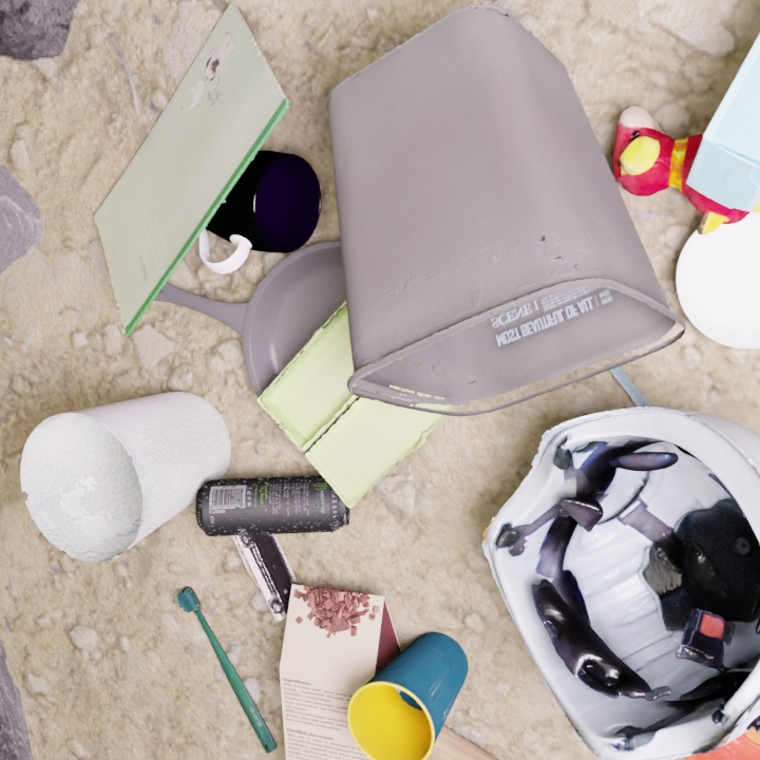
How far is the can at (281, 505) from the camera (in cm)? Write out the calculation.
Edges: (196, 515), (349, 509)
Physical span parallel to the image plane ≈ 14.1 cm
Span in pixels = √((349 − 196)² + (515 − 509)²) = 153 px
Focal length ≈ 970 px
Depth = focal length × physical span ÷ span in pixels = 970 × 14.1 ÷ 153 = 89.4 cm
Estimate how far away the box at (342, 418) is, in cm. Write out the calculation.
Edges: (298, 351), (398, 464)
Physical span parallel to the image plane ≈ 12.9 cm
Span in pixels = √((398 − 298)² + (464 − 351)²) = 151 px
Depth = focal length × physical span ÷ span in pixels = 970 × 12.9 ÷ 151 = 82.9 cm
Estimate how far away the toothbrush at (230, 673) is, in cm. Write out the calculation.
Edges: (181, 588), (270, 752)
Physical span parallel to the image plane ≈ 19.2 cm
Span in pixels = √((270 − 181)² + (752 − 588)²) = 187 px
Depth = focal length × physical span ÷ span in pixels = 970 × 19.2 ÷ 187 = 99.6 cm
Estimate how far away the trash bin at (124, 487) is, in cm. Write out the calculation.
Edges: (19, 462), (230, 460)
Physical span parallel to the image plane ≈ 19.6 cm
Span in pixels = √((230 − 19)² + (462 − 460)²) = 211 px
Depth = focal length × physical span ÷ span in pixels = 970 × 19.6 ÷ 211 = 90.1 cm
